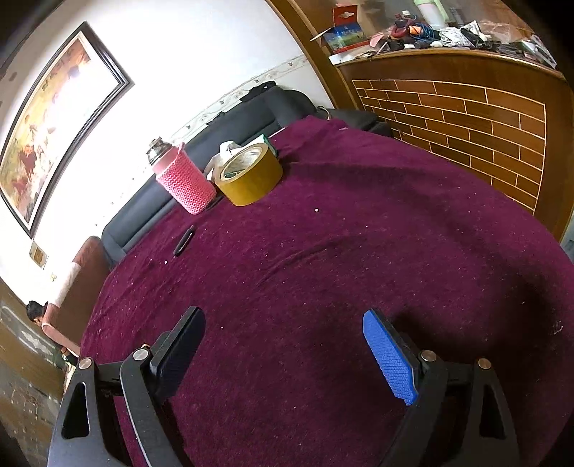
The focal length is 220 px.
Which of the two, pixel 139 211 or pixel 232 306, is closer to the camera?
pixel 232 306

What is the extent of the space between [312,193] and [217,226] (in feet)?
0.54

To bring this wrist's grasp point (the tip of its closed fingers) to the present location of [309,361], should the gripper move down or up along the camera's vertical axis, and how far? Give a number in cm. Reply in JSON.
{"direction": "down", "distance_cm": 4.1}

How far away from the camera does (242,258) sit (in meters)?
0.25

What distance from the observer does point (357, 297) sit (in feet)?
0.50

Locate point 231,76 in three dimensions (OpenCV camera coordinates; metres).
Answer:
(-0.367, -1.200, 1.167)

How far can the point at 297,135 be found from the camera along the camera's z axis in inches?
16.62

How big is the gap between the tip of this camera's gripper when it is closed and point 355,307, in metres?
0.05

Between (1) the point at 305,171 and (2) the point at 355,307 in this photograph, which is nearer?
(2) the point at 355,307

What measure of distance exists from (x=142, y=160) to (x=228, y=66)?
922mm

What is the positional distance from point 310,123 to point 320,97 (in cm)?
131.7

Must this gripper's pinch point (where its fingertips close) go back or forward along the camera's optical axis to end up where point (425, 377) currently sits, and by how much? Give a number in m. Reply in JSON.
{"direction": "back", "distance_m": 0.074}

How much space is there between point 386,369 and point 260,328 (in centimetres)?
11.9

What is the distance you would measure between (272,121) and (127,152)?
1.09 m

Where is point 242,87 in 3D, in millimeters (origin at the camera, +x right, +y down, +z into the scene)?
(-290, -1134, 1236)

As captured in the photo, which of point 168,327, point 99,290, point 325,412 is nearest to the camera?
point 325,412

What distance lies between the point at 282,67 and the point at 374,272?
169.6cm

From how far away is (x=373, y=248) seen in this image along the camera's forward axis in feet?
0.56

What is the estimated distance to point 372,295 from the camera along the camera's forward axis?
145 millimetres

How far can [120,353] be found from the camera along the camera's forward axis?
10.60 inches

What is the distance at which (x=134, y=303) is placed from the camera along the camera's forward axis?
34.6 cm

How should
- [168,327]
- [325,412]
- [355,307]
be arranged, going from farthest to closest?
[168,327] > [355,307] > [325,412]

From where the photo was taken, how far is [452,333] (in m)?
0.10

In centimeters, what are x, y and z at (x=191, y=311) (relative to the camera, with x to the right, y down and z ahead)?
(-4.4, 3.0, 9.6)

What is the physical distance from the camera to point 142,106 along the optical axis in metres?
1.08

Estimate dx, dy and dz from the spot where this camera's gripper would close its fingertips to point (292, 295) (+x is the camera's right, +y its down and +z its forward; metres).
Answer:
(0.007, 0.003, 0.055)
